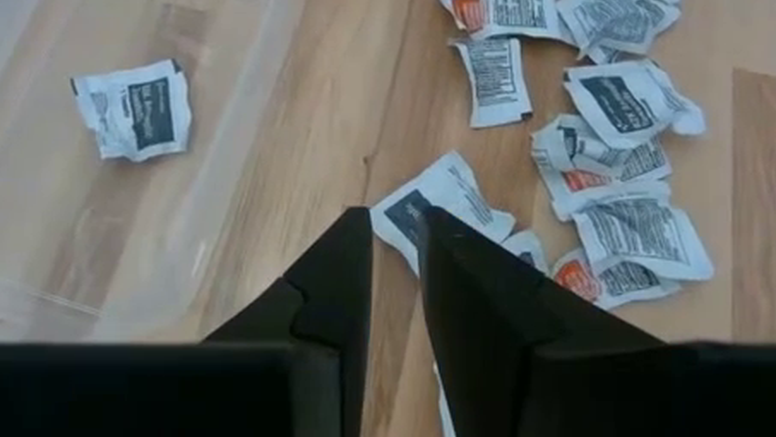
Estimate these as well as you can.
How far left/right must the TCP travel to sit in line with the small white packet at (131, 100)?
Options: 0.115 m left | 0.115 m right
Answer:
0.115 m left
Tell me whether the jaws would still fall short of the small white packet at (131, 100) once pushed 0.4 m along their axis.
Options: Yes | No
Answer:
No
